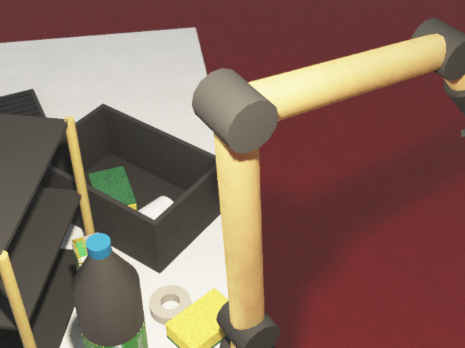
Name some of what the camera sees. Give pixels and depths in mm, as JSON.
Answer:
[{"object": "sponge", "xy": [197, 323], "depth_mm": 1121}]

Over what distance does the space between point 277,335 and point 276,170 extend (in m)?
1.512

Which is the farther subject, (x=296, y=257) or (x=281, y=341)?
(x=296, y=257)

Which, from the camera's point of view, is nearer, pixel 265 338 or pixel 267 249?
pixel 265 338

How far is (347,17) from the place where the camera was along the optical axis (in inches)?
131.26

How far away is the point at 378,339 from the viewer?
1996 millimetres

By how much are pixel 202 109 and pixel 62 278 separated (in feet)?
1.915

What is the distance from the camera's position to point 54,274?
1232 millimetres

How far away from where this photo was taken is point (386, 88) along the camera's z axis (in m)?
2.909

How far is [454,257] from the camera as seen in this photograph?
222.4 centimetres

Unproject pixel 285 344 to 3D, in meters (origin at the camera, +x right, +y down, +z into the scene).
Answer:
(0.146, 0.472, 1.984)

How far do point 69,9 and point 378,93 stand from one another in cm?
152.2

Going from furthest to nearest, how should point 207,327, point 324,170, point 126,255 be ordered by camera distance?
point 324,170
point 126,255
point 207,327

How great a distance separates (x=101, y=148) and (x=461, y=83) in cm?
72.9

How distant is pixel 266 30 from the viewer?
3.249m

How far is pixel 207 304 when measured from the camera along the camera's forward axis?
1149 millimetres

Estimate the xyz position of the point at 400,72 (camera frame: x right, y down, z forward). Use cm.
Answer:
(21.7, -13.1, 92.6)

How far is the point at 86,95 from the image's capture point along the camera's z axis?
164.0 cm
